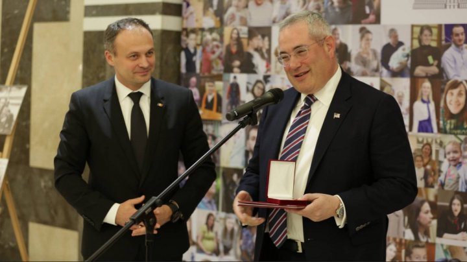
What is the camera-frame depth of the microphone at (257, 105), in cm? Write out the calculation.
Edges: (226, 119), (283, 91)
Physical span across the line of sight ≈ 27.0 cm
Apparent span = sqrt((283 - 226)^2 + (119 - 91)^2) = 64 px
Focal length ≈ 640 px
Distance from the camera = focal length * physical span / apparent span = 640 * 27.0 / 64 = 270.0 cm
